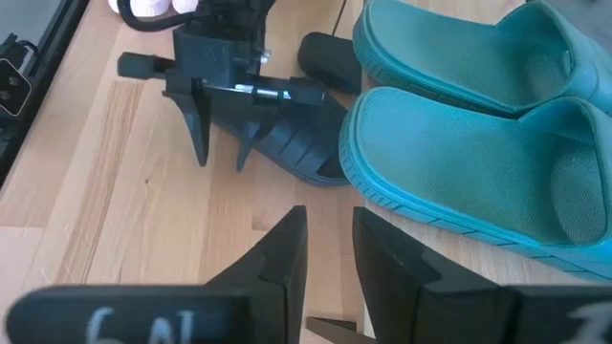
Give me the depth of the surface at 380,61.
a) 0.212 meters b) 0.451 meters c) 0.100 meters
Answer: a
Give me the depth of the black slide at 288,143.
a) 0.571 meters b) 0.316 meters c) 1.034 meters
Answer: b
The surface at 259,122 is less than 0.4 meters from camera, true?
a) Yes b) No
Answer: a
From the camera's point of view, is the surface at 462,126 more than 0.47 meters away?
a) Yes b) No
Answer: b
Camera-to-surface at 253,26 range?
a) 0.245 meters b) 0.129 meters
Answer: a
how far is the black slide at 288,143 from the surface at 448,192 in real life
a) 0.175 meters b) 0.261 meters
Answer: a
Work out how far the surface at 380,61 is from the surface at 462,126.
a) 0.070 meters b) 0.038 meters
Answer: a
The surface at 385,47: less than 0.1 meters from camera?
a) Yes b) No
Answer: b
